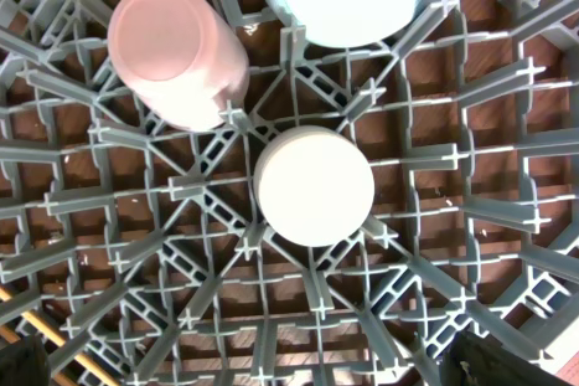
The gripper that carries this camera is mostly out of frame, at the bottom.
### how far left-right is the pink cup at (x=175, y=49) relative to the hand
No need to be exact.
My estimate is 3 centimetres left.

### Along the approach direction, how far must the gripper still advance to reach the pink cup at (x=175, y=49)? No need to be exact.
14 centimetres forward.

